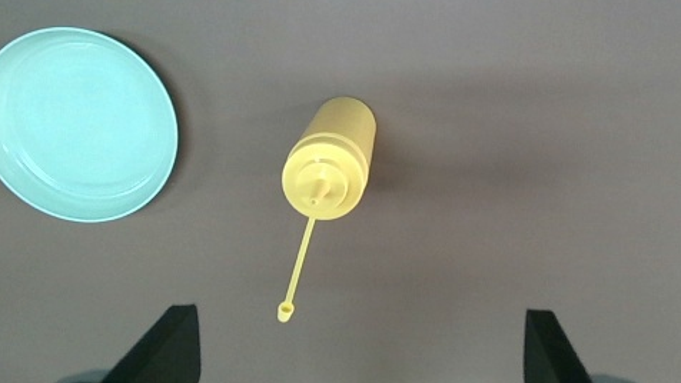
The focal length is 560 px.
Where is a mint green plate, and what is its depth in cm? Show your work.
Pixel: (75, 116)
Opposite edges: (1, 49), (151, 199)
Apparent size = √((151 - 1)² + (199 - 49)²) = 212 px
Actual size ≈ 19.9 cm
Distance from the camera = focal length × actual size / apparent size = 560 × 19.9 / 212 = 52.6 cm
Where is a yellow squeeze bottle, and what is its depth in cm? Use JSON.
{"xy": [325, 170], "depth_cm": 40.2}
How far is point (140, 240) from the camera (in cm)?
59.8
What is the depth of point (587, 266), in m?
0.606
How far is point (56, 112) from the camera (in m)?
0.557
